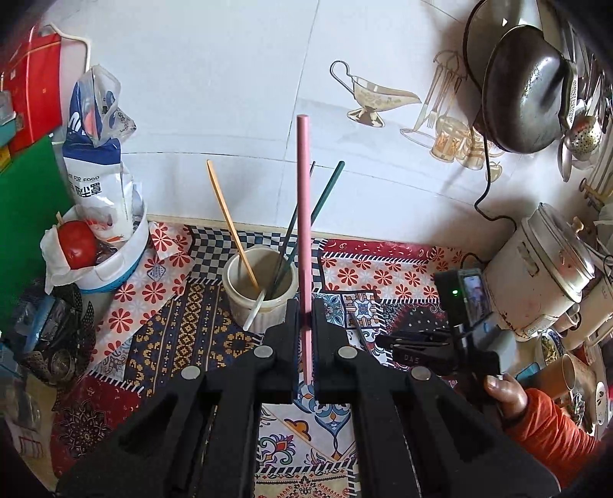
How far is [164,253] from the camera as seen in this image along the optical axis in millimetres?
324

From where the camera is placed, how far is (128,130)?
192 millimetres

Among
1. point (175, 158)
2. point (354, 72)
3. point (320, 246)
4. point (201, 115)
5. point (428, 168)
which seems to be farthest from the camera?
point (320, 246)

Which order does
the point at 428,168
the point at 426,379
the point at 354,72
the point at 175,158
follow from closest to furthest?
1. the point at 426,379
2. the point at 354,72
3. the point at 175,158
4. the point at 428,168

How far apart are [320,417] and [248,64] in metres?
0.46

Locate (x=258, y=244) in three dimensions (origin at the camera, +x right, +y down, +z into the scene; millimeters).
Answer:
(-89, -4, 420)

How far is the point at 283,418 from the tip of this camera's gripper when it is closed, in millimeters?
217

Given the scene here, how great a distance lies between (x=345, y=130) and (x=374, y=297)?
283 mm

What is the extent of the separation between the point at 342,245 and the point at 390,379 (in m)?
0.38

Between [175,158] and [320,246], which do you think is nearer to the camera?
[175,158]

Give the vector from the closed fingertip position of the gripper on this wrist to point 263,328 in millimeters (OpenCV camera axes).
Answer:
(-59, 76, 173)

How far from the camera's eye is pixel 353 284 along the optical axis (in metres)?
0.42

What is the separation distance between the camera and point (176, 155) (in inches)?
11.92

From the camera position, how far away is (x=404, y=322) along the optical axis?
1.248ft

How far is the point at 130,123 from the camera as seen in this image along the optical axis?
199 mm

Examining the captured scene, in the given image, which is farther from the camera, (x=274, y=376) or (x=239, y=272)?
(x=239, y=272)

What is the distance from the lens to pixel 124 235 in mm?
250

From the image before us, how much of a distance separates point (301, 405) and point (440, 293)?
8.70 inches

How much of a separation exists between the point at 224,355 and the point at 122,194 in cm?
25.3

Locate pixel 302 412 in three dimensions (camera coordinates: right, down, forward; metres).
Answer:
(-0.006, 0.216, 0.251)

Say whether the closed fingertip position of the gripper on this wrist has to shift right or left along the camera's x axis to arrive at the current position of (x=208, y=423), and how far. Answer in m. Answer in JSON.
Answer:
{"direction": "left", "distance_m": 0.032}

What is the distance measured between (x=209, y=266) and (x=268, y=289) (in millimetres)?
139

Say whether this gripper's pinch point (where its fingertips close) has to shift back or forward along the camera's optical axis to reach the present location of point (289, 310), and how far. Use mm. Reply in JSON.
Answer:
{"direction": "back", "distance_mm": 20}

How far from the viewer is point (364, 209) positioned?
40.1cm

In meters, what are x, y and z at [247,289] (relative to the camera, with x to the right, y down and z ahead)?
(-0.079, 0.057, 0.306)

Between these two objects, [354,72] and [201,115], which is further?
[201,115]

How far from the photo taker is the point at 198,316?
12.38 inches
